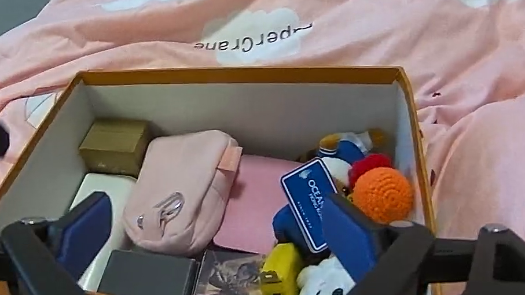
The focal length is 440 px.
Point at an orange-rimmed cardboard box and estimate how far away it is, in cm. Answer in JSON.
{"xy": [242, 73], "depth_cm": 36.0}
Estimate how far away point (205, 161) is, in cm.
36.4
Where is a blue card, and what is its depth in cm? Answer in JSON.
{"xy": [307, 199], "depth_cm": 29.1}
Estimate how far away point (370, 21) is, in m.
0.509
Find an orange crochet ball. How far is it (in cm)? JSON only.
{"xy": [385, 192], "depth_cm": 26.7}
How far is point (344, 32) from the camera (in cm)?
51.5
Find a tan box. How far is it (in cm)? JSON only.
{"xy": [113, 144], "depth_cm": 39.4}
